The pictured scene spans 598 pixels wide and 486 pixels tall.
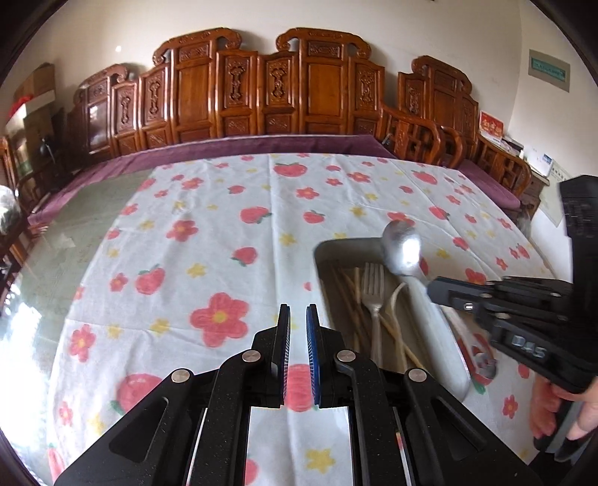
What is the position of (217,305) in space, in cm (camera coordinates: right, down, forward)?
(-9.5, 5.9, 25.1)

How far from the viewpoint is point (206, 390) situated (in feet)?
0.21

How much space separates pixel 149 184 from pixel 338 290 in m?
0.51

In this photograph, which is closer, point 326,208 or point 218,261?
point 218,261

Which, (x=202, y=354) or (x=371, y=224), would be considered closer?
(x=202, y=354)

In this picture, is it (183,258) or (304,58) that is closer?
(183,258)

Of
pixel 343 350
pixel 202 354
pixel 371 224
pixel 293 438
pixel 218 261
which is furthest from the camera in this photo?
pixel 371 224

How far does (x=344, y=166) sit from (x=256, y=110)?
0.77 meters

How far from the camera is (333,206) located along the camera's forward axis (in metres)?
0.40

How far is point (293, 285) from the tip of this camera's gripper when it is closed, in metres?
0.15

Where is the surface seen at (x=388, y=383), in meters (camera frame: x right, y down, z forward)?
(0.031, 0.045, 0.067)

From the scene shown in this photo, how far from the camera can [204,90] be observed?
0.91 m

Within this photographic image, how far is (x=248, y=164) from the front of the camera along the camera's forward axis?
524mm

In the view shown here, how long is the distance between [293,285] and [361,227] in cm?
16.1

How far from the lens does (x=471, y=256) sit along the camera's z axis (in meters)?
0.33

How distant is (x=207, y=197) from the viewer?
1.355 ft

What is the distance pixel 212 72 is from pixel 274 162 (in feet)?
2.88

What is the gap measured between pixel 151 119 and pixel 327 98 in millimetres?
981

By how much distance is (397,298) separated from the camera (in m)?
0.27

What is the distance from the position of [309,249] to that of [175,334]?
20.7 centimetres

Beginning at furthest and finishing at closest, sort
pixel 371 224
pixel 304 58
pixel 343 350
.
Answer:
pixel 304 58 → pixel 371 224 → pixel 343 350

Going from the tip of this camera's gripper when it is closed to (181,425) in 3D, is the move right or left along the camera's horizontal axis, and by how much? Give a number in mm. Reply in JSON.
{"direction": "left", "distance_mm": 33}

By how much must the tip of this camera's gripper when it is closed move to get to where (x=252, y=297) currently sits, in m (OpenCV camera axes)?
(-0.054, 0.016, 0.132)

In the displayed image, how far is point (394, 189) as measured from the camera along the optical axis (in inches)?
18.64

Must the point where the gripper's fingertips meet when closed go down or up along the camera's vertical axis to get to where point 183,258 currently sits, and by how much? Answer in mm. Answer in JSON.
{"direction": "up", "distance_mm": 29}

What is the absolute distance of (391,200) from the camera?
1.433ft

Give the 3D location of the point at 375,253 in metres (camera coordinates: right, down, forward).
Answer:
(0.094, -0.001, 0.274)
